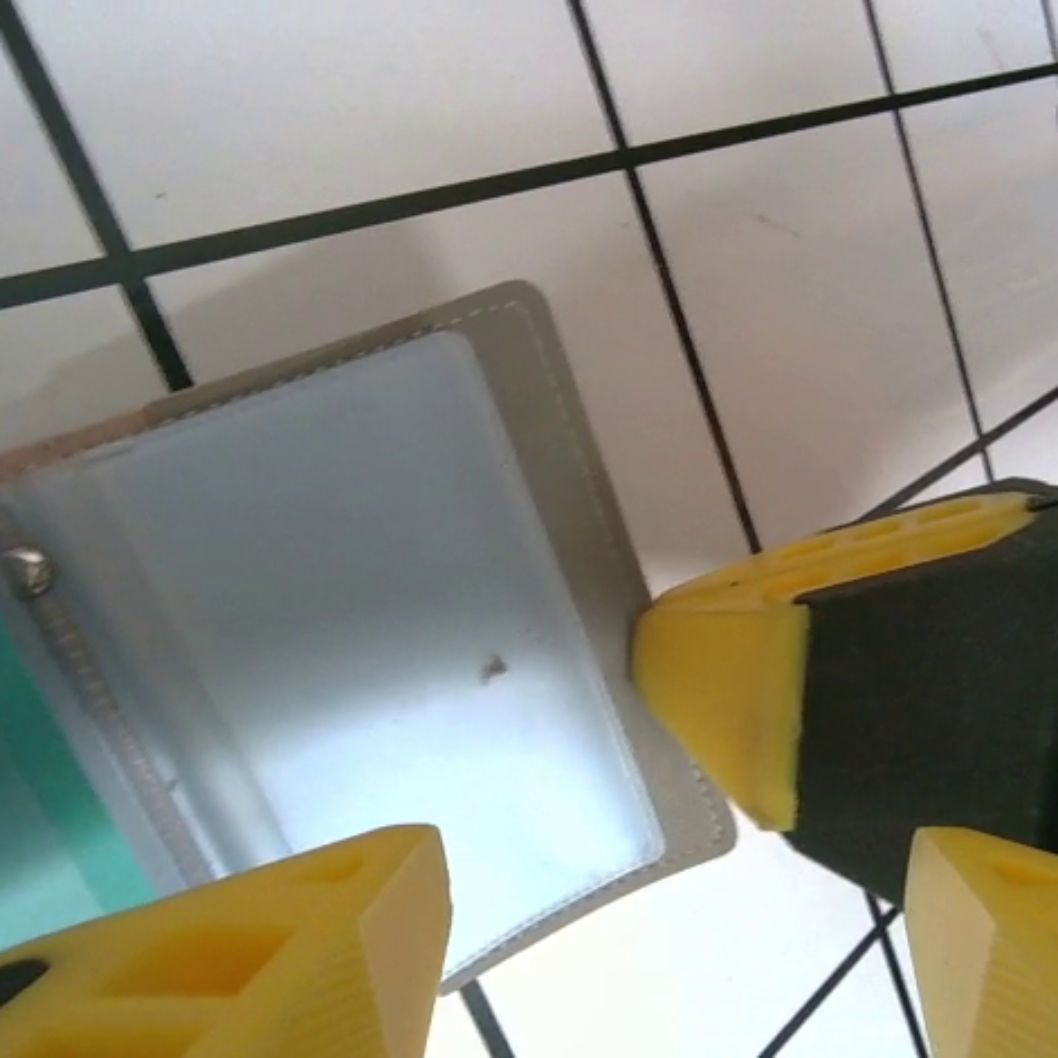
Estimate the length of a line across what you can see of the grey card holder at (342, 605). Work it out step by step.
Physical size ≈ 8.5 cm
Opposite edges: (85, 772), (639, 572)
Size in pixels = √((639 − 85)² + (772 − 572)²) = 589 px
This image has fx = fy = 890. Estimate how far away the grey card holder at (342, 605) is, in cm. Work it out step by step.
Distance from the camera = focal length × physical size ÷ size in pixels = 890 × 8.5 ÷ 589 = 12.8 cm
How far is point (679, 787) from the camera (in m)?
0.16
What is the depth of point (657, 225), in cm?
19.0
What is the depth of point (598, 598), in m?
0.15
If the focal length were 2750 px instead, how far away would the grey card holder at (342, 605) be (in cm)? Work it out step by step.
Distance from the camera = focal length × physical size ÷ size in pixels = 2750 × 8.5 ÷ 589 = 39.7 cm
